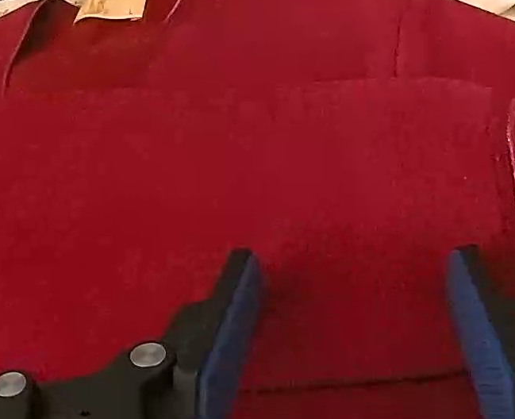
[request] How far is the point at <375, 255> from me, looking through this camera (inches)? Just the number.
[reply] 4.5
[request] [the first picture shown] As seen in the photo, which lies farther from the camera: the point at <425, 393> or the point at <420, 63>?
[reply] point at <420, 63>
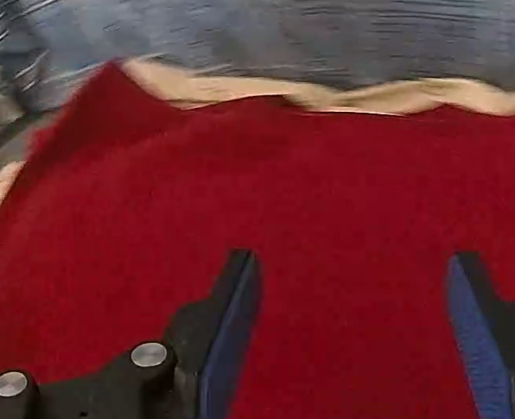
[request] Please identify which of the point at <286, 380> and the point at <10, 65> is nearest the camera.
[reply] point at <286, 380>
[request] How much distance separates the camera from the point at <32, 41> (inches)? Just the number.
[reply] 15.0
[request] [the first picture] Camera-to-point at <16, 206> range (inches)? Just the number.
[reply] 5.9
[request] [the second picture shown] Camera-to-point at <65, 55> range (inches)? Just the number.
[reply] 14.8
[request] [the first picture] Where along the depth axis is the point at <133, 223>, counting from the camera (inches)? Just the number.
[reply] 5.4
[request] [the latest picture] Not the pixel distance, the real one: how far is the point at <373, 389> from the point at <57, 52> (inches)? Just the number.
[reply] 14.2
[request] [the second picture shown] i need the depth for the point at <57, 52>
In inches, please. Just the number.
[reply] 14.9
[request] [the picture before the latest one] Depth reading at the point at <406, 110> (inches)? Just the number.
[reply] 5.1
